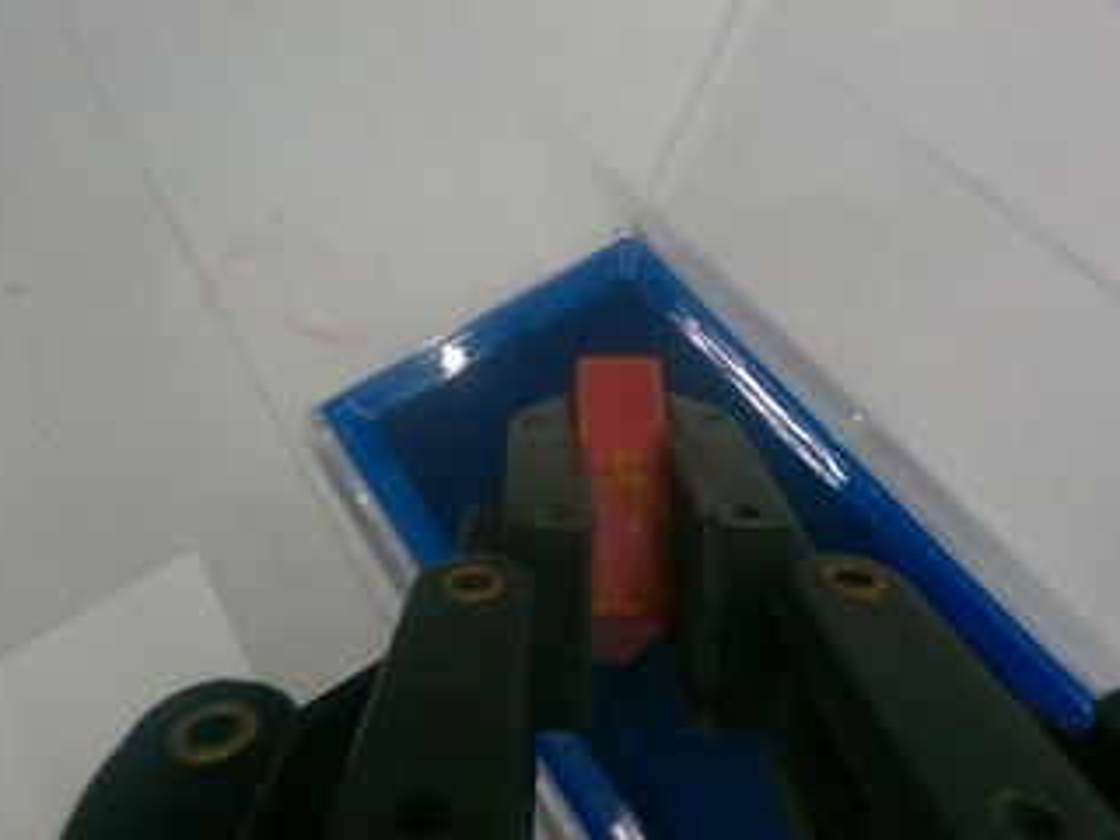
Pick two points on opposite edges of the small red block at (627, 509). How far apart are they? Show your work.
Real span: about 3.9 cm
Opposite edges: (617, 359), (638, 653)
Apparent span = sqrt((638 - 617)^2 + (653 - 359)^2) = 295 px
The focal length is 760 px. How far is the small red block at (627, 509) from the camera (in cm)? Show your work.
Distance = focal length * real span / apparent span = 760 * 3.9 / 295 = 10.0 cm
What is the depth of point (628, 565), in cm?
9.0
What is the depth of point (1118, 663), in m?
0.147
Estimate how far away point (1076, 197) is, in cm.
20.5
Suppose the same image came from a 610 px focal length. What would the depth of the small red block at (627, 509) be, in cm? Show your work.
Distance = focal length * real span / apparent span = 610 * 3.9 / 295 = 8.1 cm
